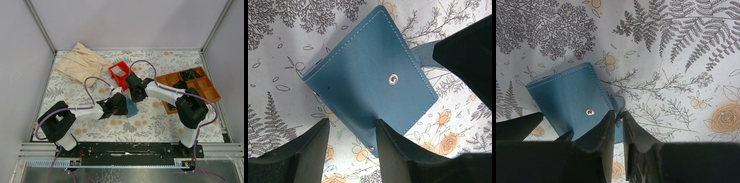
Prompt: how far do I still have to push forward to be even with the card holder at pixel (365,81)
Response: 1.6 cm

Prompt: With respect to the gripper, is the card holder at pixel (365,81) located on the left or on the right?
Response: right

